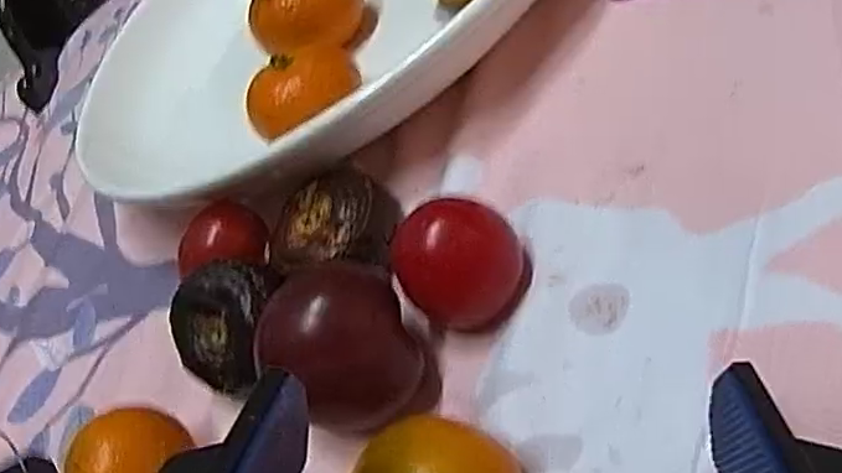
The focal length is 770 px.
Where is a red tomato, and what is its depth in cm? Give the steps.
Location: (459, 261)
Edges: (411, 213), (506, 308)
Span in the image = √((506 − 411)² + (308 − 213)²) = 134 px
Real span ≈ 3.1 cm
Depth = focal length × real span / span in the image = 770 × 3.1 / 134 = 17.8 cm
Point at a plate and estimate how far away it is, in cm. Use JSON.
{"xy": [163, 128], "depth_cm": 31.2}
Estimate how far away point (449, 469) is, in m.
0.133
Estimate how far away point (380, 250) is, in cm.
20.6
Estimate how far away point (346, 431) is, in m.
0.181
